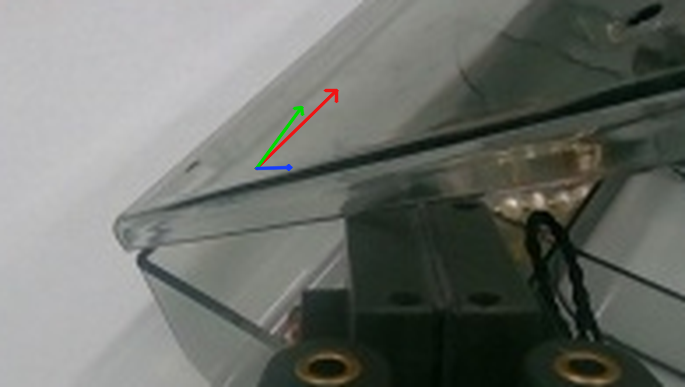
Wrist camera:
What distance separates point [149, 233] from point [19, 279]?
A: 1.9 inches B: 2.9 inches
B
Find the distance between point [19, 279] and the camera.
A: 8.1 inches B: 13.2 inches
A
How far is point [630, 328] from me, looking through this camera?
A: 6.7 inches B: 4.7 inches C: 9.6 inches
A
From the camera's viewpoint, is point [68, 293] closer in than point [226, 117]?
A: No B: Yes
B
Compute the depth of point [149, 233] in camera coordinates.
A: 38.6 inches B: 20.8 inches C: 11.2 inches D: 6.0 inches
D
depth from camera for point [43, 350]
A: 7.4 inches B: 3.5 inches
A
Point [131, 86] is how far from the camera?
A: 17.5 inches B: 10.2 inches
B
